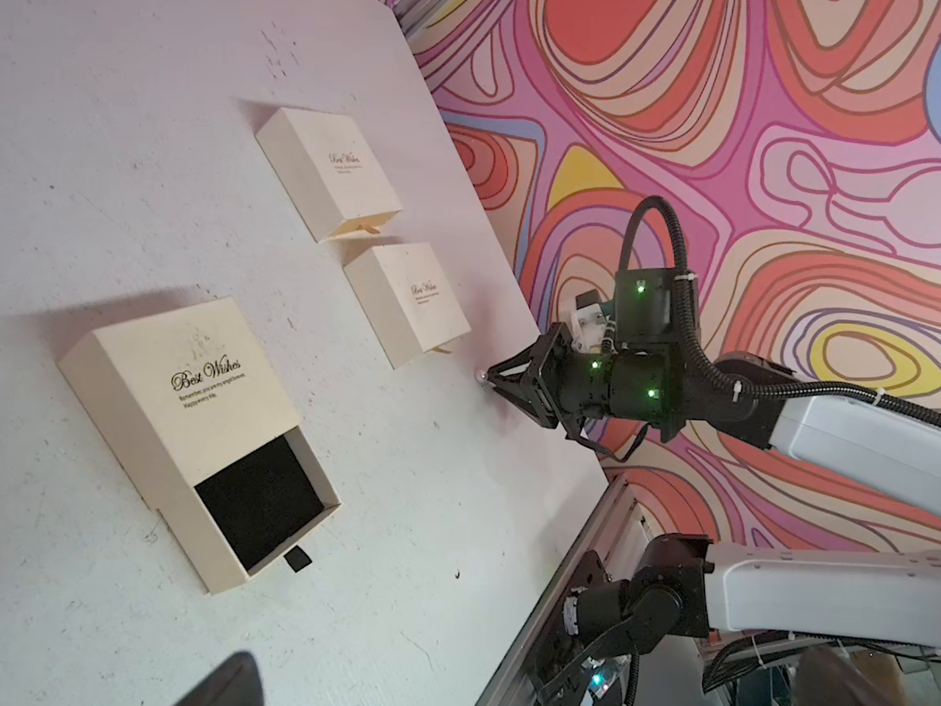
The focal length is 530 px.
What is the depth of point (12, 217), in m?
0.26
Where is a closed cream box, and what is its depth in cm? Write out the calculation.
Position in the image: (407, 302)
Opposite edges: (381, 246), (432, 349)
Span in pixels = √((432 − 381)² + (349 − 246)²) = 115 px
Real span ≈ 9.1 cm
Distance from the camera = focal length × real span / span in pixels = 530 × 9.1 / 115 = 41.9 cm
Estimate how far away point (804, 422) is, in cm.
41.7
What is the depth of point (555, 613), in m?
0.51
